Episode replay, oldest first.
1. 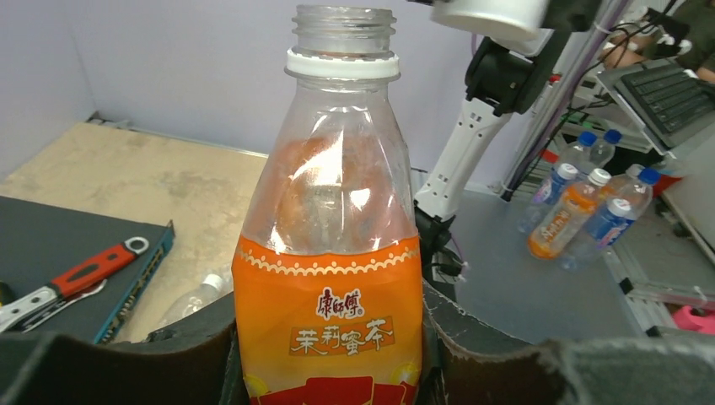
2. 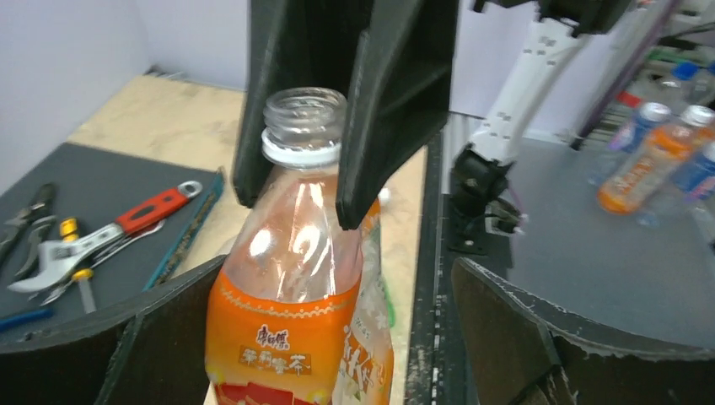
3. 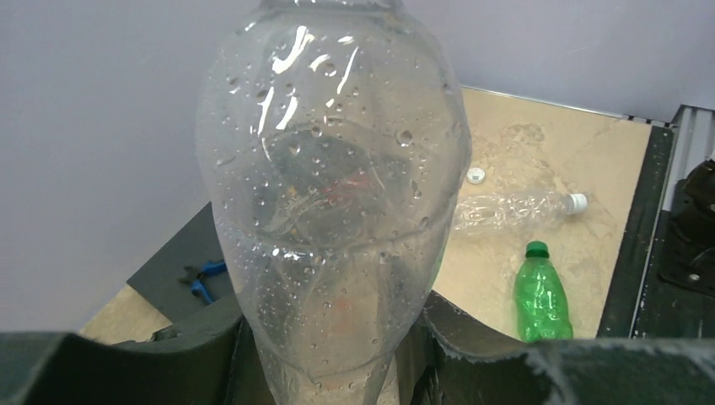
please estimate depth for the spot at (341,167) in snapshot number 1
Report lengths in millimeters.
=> 86 mm
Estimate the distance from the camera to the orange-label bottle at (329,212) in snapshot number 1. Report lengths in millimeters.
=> 83 mm
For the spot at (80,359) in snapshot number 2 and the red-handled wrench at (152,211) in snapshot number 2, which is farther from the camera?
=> the red-handled wrench at (152,211) in snapshot number 2
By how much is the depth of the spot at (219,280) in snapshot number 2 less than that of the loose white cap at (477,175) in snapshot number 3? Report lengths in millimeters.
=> 554 mm
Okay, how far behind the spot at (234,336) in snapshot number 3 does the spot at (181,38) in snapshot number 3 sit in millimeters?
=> 523 mm
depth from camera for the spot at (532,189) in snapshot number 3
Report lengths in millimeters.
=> 627 mm
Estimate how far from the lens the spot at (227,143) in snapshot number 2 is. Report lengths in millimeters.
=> 734 mm
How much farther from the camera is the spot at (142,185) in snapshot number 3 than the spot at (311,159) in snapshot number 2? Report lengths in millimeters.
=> 513 mm
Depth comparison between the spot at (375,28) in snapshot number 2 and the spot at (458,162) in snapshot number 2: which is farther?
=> the spot at (458,162) in snapshot number 2
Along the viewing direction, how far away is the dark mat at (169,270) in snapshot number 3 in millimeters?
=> 595 mm
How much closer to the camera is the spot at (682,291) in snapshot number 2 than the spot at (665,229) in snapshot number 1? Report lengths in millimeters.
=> 1848 mm
